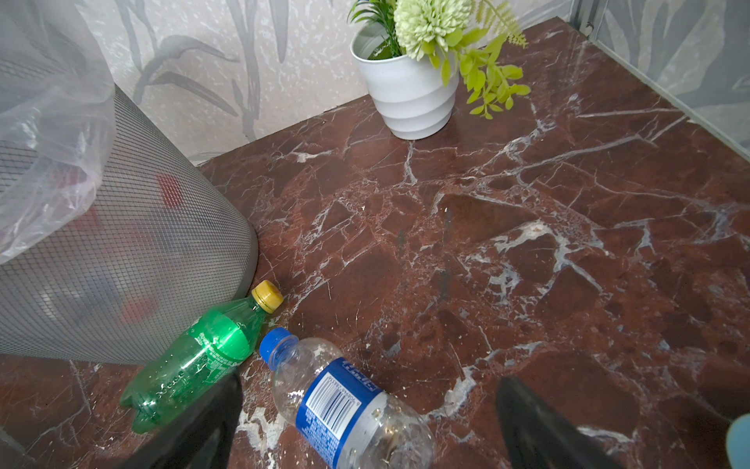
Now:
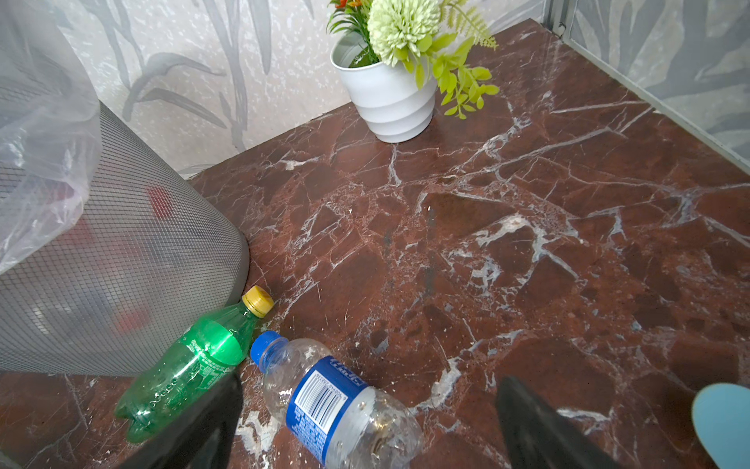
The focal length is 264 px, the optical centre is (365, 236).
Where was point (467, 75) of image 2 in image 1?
[497, 73]
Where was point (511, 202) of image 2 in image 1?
[532, 208]
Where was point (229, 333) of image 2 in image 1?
[236, 327]
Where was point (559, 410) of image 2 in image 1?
[579, 428]
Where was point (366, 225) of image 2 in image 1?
[379, 223]
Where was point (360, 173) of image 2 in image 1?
[374, 169]
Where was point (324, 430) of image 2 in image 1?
[336, 436]
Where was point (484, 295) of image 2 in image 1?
[502, 303]
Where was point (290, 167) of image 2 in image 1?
[301, 159]
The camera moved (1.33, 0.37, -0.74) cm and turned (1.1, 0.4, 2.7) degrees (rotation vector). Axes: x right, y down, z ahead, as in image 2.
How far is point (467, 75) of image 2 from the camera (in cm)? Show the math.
Same point in image 1: (497, 73)
Lens distortion: small, but non-square pixels can throw off triangulation
Depth by eye ~ 23.4 cm
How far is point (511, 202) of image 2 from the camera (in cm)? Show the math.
Same point in image 1: (532, 208)
Lens distortion: small
Without the rotation = (532, 208) rotated by (-1.1, -0.4, -2.7) degrees = (528, 205)
Shift in x = 528 - 511 = 17 px
Pixels from centre = 528 - 365 = 163 px
Depth = (focal length * move right - pixels from centre * move ahead) / shift = (264 * 1.33 - 163 * (-0.74)) / 17 = (351.12 - (-120.62)) / 17 = 471.74 / 17 = 27.7 cm
